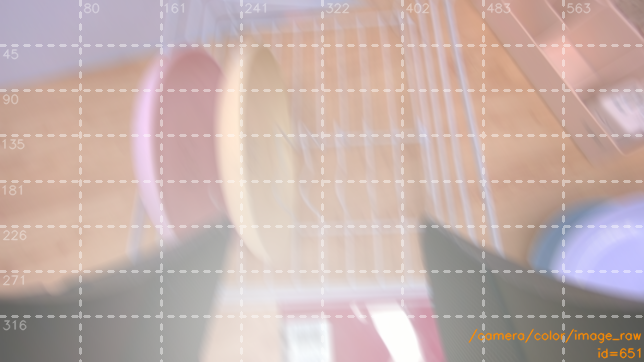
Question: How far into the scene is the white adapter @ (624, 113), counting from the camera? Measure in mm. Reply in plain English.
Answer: Estimated at 358 millimetres.

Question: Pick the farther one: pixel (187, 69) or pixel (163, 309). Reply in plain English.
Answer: The more distant is pixel (187, 69).

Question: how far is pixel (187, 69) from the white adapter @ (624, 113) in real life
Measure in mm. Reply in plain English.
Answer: Roughly 457 millimetres.

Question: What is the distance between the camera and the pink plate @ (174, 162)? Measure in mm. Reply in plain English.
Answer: 280 millimetres or so.

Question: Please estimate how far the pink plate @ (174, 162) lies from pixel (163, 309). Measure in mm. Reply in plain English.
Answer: Close to 218 millimetres.

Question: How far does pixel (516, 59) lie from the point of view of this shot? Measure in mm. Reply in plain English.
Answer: I'd estimate 455 millimetres.

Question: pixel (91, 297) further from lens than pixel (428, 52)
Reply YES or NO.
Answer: NO

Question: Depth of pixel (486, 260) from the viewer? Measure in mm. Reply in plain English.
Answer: It's roughly 92 millimetres from the lens.

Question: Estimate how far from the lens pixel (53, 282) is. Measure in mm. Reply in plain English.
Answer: The depth is 380 millimetres.

